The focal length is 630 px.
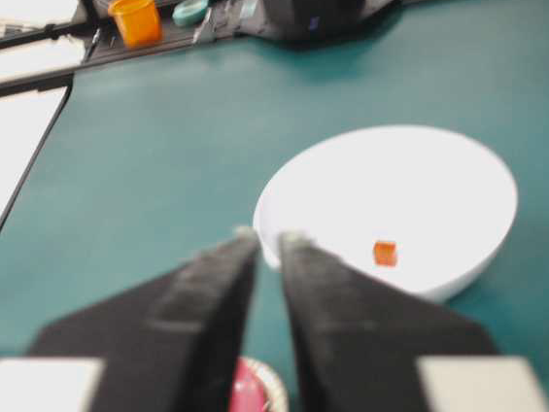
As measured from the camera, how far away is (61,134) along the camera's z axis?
2.127 ft

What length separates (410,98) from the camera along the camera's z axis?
0.560 metres

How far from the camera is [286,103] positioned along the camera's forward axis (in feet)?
1.981

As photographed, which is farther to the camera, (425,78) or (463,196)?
(425,78)

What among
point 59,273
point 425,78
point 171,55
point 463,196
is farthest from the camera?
point 171,55

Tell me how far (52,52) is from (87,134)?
0.218 meters

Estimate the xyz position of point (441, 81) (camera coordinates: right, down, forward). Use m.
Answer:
(0.150, -0.112, 0.570)

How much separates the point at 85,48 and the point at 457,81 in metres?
0.462

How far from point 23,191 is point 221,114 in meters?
0.197

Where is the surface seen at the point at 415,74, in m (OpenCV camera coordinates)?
(0.131, -0.122, 0.589)

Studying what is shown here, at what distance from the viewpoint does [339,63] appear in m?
0.640

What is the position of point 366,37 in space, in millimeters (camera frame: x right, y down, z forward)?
(98, -179, 676)

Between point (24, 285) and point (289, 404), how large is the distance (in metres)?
0.244

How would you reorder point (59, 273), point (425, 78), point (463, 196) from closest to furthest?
point (463, 196)
point (59, 273)
point (425, 78)

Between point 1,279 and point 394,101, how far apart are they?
36.2 cm

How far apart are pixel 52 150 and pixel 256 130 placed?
0.209 metres

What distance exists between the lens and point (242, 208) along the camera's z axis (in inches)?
20.05

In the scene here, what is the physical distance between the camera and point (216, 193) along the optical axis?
53.1 centimetres

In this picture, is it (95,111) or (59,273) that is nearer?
(59,273)

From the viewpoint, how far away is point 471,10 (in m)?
0.678

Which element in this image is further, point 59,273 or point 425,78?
point 425,78

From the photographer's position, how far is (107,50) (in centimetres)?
76.6

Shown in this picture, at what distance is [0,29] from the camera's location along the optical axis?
0.855 metres
